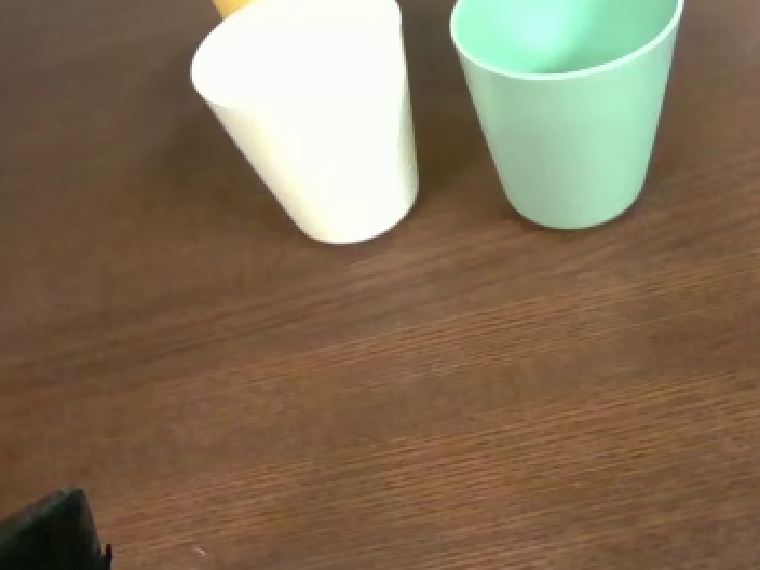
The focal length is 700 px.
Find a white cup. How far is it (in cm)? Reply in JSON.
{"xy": [299, 68], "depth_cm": 28.1}
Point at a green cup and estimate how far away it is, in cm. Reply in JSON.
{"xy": [566, 22], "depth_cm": 27.1}
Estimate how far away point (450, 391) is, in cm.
24.7
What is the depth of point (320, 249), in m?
0.303
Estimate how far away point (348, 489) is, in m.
0.231
